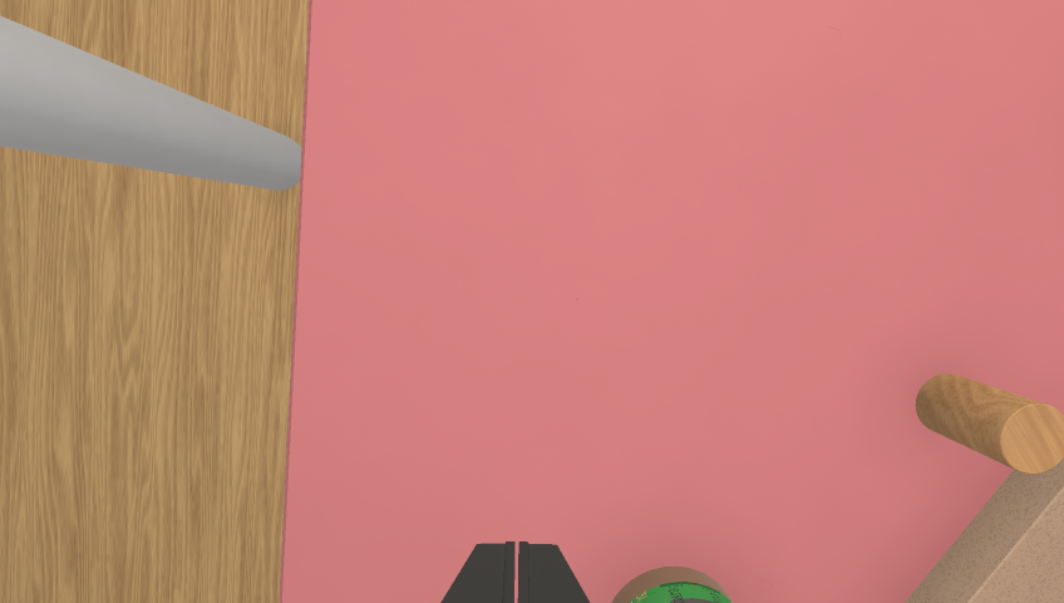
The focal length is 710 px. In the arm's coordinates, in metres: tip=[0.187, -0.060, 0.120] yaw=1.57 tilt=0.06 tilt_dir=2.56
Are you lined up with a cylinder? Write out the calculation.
Cylinder: at (993, 422)
Spot straight below the gripper: (506, 356)
Gap right in the picture ≈ 0.197 m
Gap up in the picture ≈ -0.016 m
Picture right, in the arm's axes = (cos(yaw), sin(yaw)) = (cos(1.57), sin(1.57)) = (0.001, 1.000)
Picture up, in the arm's axes = (-sin(yaw), cos(yaw)) = (-1.000, 0.001)
Move = gap right × picture right + gap up × picture up = 0.197 × (0.001, 1.000) + (-0.016) × (-1.000, 0.001) = (0.016, 0.197) m
New position = tip + move = (0.187, -0.060) + (0.016, 0.197) = (0.203, 0.137) m
Length of the move = √(0.016² + 0.197²) = 0.198 m
Lined up (within 0.02 m)? 0.198 ≥ 0.02, so no
